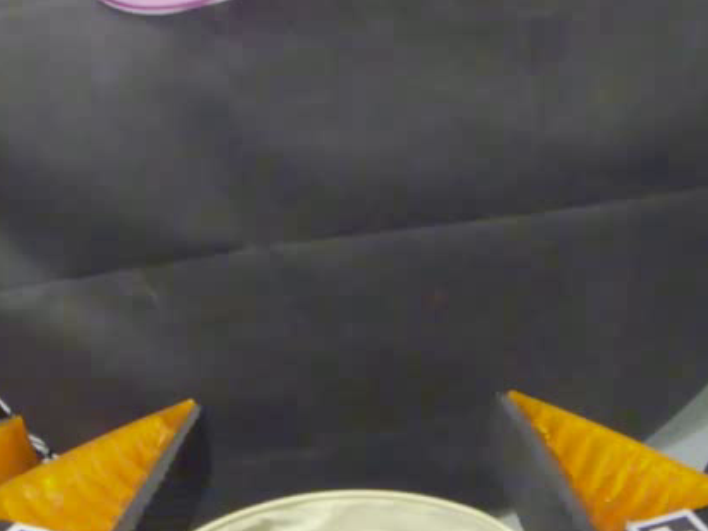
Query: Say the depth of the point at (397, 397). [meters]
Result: 0.684 m.
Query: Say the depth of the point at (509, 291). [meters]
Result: 0.617 m.
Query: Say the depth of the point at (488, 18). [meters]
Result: 0.473 m.
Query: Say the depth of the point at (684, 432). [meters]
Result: 1.053 m.
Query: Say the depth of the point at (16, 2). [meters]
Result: 0.423 m.
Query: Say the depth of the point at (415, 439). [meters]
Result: 0.727 m.
